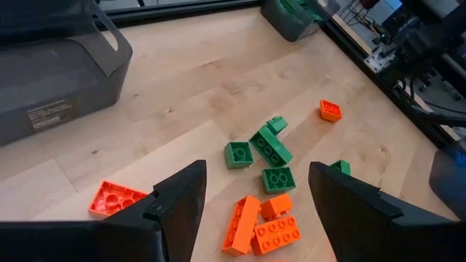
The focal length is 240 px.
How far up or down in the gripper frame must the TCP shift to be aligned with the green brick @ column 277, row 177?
down 0.121 m
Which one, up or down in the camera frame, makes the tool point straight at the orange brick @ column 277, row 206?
down
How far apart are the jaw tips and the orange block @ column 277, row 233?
0.220 m
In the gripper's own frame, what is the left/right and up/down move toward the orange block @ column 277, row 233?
right 0.043 m / down 0.164 m
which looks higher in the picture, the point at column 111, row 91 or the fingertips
the point at column 111, row 91
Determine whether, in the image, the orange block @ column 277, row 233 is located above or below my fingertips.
below
